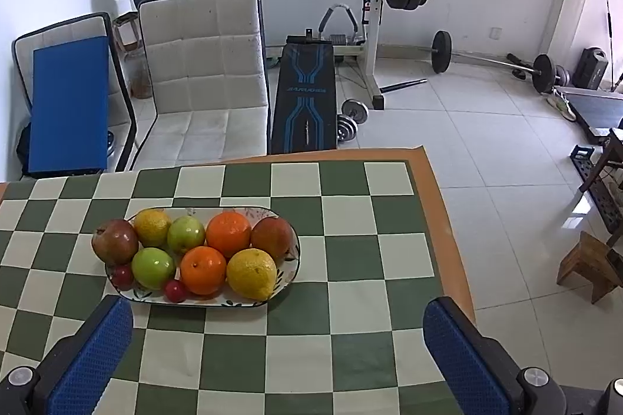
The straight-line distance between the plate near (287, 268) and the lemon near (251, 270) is 2.7 inches.
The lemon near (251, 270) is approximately 2.5 inches in width.
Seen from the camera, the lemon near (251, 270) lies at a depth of 16.8 inches.
